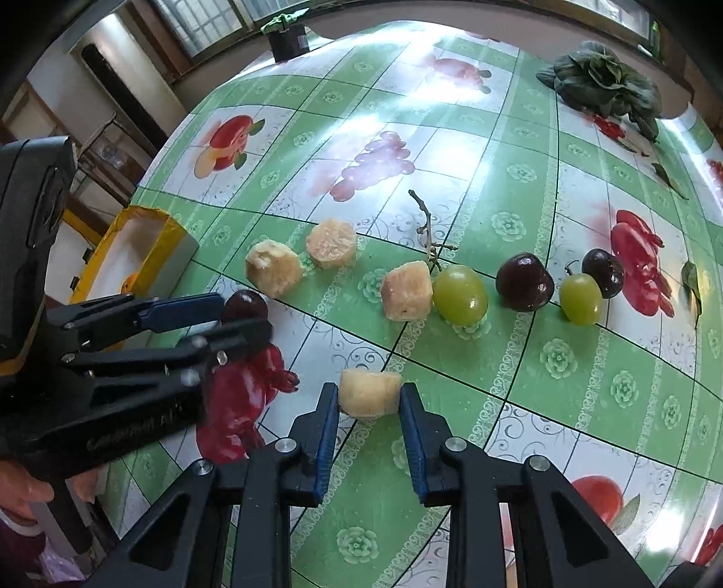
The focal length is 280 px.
Seen from the camera, the surface at (231, 393) lies at a depth of 0.15 m.
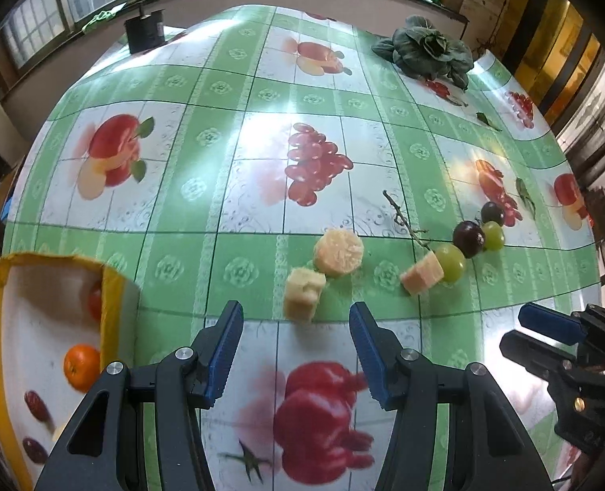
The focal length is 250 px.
Seen from the camera, the surface at (239, 224) lies at a depth of 0.17 m.
